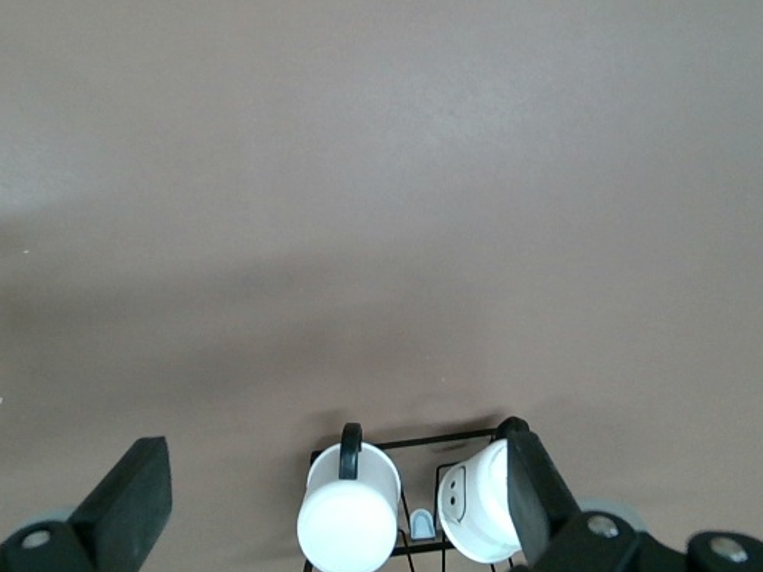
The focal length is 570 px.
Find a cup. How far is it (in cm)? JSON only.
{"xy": [352, 488], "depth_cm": 49.6}
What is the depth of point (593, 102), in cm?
59.0
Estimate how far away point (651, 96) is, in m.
0.588
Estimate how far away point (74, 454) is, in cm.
64.1
